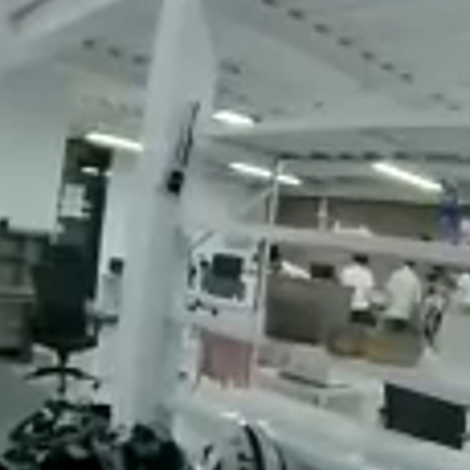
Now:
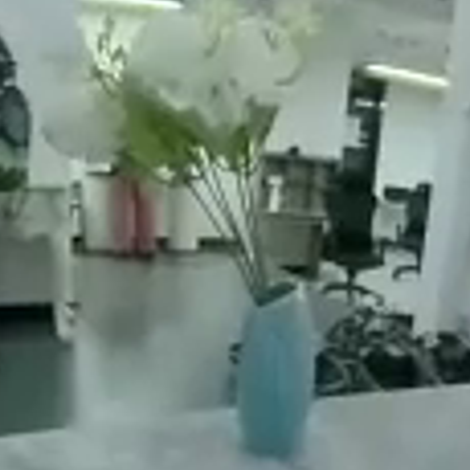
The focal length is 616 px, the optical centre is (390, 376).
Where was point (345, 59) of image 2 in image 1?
[60, 127]
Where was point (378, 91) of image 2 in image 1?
[103, 160]
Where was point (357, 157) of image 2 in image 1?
[78, 228]
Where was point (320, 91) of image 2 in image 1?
[31, 160]
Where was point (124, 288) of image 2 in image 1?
out of view
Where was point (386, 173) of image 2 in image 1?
[99, 249]
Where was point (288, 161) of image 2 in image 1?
out of view
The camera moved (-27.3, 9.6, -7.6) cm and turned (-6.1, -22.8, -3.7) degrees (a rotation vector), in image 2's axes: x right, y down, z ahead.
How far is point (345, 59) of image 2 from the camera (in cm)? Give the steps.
Same point in image 1: (60, 127)
Lens distortion: too large to triangulate
Estimated depth ≈ 515.6 cm
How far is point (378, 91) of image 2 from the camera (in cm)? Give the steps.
Same point in image 1: (103, 160)
Lens distortion: too large to triangulate
Estimated depth ≈ 517.8 cm
